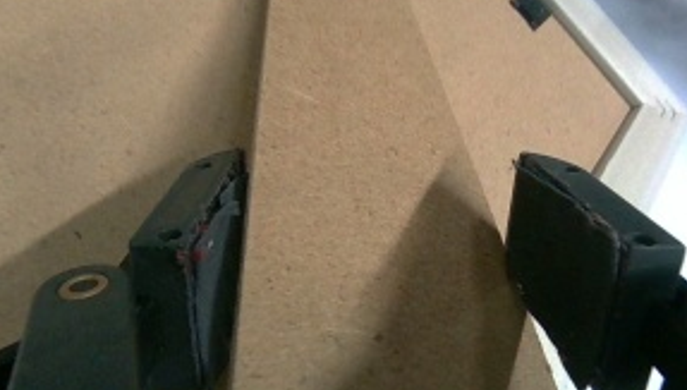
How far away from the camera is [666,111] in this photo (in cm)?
20.5

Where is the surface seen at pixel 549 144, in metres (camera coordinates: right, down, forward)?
(0.068, -0.017, 0.172)

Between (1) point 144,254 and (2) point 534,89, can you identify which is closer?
(1) point 144,254

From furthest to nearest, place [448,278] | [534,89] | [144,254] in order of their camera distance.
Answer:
[534,89] → [448,278] → [144,254]

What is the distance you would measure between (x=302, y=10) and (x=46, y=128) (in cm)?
6.1

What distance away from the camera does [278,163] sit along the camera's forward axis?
0.290 ft

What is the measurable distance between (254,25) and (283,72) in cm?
3.4

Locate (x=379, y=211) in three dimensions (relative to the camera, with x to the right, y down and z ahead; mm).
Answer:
(6, 3, 90)

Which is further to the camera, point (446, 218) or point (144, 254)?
point (446, 218)

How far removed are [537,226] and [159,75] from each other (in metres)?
0.09

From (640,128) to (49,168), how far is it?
0.633 ft

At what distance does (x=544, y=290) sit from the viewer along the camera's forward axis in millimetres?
88

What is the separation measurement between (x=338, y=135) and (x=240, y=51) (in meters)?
0.04

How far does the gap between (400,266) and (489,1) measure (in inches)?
5.29

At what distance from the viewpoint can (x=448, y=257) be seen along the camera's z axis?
0.09 metres

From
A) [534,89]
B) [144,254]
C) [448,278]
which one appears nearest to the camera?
[144,254]

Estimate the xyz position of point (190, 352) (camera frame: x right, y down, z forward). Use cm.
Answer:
(-2.1, 2.2, 7.2)

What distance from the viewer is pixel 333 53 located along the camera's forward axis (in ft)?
0.37

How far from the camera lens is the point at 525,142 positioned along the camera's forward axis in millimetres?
167

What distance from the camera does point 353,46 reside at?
11.8cm

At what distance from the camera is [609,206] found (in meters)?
0.08

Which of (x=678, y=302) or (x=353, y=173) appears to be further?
(x=353, y=173)

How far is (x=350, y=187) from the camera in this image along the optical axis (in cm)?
9.1
